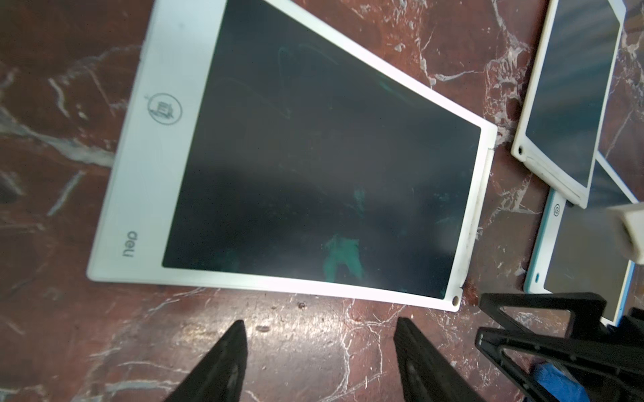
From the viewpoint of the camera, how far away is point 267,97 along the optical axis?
0.127m

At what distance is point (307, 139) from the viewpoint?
5.45 inches

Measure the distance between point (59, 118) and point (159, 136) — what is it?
0.036m

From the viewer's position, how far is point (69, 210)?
0.099 m

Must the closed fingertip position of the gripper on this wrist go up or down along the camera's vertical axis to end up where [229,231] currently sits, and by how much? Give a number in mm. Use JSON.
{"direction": "up", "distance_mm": 34}

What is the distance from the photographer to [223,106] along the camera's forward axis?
0.392ft

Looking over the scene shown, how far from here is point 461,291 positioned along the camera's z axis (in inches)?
8.13

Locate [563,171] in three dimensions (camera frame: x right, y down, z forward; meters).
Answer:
(0.266, -0.030, 0.247)

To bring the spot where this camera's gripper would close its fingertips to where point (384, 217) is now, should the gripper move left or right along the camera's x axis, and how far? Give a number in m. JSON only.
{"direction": "right", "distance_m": 0.046}

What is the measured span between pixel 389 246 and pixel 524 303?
0.138 meters

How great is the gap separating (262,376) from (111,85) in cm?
16.4

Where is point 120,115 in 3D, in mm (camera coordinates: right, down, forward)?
(-92, -37, 104)

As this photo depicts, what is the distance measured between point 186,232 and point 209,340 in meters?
0.058

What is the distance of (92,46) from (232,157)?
70mm

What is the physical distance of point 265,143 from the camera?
12.9 centimetres

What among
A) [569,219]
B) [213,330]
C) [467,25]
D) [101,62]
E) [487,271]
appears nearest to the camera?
[101,62]

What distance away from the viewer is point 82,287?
0.103m

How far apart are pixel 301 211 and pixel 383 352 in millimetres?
125

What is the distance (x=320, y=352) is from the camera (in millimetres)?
153

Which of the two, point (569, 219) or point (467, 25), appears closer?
point (467, 25)

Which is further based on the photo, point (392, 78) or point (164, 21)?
point (392, 78)

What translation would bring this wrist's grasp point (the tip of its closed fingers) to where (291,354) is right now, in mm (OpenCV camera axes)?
(-19, 42, 49)

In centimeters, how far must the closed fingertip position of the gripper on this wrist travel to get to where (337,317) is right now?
6.7

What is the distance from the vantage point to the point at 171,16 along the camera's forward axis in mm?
105

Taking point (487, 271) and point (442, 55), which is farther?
point (487, 271)

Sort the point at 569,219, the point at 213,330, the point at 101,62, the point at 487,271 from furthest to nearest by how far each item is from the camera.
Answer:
the point at 569,219 > the point at 487,271 > the point at 213,330 > the point at 101,62

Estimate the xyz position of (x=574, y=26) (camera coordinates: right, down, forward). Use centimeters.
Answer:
(27.7, -17.9, 24.7)
